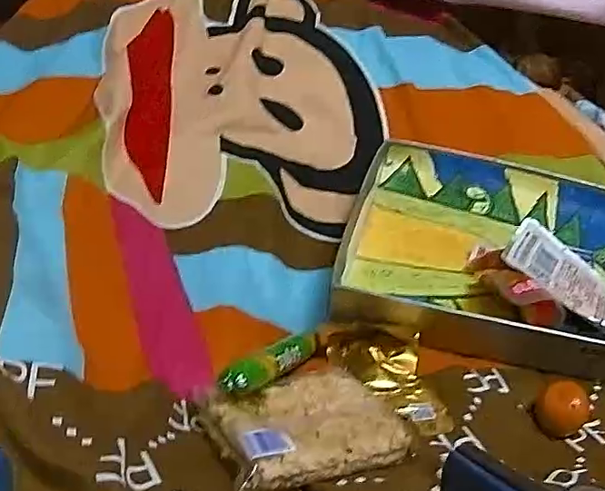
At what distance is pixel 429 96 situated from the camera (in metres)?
0.671

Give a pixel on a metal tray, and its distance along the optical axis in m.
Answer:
(540, 335), 0.404 m

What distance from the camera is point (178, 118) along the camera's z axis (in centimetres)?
54.9

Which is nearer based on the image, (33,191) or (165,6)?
(33,191)

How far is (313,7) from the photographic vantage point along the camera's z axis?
28.04 inches

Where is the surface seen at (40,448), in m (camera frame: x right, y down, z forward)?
(-0.106, 0.082, 0.251)

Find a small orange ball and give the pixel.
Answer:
[563, 403]

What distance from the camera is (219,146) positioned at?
0.547 m

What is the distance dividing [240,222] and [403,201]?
167 mm

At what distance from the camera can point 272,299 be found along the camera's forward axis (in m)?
0.442

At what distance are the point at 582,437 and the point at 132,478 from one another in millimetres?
263

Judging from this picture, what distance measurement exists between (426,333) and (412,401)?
6.2 cm

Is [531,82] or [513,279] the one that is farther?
[531,82]

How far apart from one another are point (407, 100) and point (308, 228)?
0.697ft

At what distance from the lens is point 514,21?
2.734ft

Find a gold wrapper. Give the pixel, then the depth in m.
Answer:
[381,353], 0.403 m

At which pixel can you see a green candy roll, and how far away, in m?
[268,362], 0.349 m

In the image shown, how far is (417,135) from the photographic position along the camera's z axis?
647mm

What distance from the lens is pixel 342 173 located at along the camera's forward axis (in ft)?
1.969

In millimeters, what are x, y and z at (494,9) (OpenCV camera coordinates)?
(253, -306, 815)

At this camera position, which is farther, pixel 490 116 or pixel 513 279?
pixel 490 116
